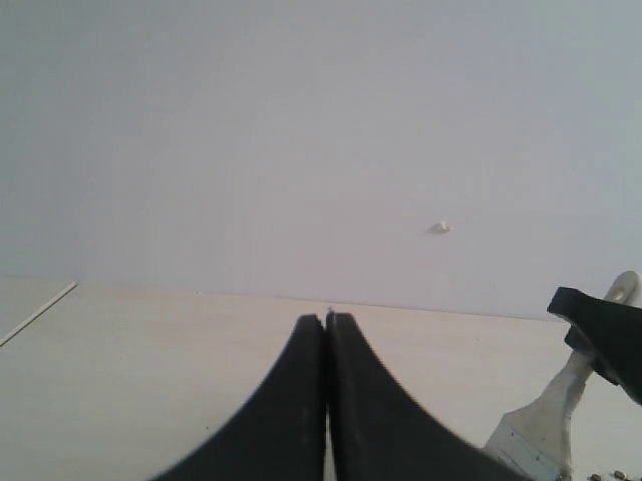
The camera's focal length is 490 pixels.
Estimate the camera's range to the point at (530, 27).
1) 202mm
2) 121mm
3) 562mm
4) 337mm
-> 3) 562mm
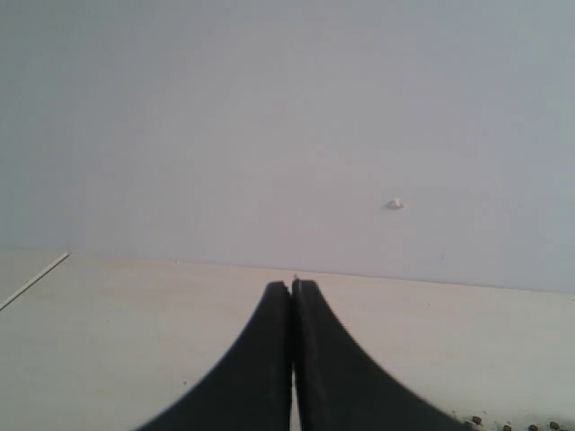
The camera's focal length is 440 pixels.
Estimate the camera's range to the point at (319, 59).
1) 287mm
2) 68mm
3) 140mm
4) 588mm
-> 4) 588mm
